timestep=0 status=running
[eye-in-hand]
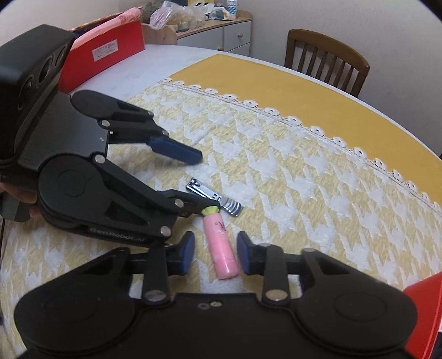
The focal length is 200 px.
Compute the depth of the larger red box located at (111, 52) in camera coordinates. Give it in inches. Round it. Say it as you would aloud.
Sixteen inches.

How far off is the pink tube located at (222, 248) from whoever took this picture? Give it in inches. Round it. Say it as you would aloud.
Six inches.

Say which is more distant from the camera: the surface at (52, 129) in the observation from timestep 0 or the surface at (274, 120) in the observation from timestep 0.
The surface at (274, 120) in the observation from timestep 0.

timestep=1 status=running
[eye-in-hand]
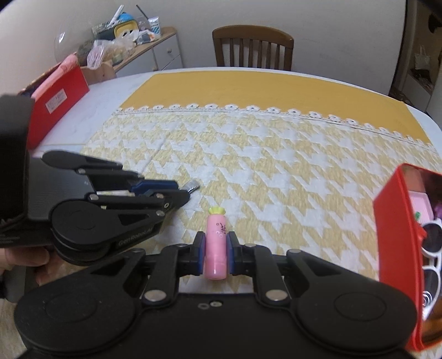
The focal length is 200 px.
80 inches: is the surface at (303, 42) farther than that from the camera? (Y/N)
N.

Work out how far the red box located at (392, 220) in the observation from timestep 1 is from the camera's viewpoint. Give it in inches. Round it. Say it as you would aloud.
Six inches.

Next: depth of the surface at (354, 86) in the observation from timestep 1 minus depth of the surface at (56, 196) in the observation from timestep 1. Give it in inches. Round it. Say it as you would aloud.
Ten inches.

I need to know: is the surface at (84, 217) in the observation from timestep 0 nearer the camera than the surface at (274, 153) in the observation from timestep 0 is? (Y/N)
Y.

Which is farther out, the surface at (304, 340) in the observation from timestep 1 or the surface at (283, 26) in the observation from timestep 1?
The surface at (283, 26) in the observation from timestep 1.

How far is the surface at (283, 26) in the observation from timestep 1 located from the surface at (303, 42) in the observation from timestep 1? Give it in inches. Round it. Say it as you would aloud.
Six inches.

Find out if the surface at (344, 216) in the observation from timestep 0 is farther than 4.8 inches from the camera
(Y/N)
Y.

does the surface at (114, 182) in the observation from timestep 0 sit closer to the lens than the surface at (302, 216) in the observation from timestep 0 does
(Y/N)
Y.

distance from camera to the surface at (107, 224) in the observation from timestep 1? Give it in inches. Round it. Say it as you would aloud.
Five inches.

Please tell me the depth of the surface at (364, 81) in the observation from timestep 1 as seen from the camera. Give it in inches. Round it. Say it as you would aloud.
Thirty-three inches.

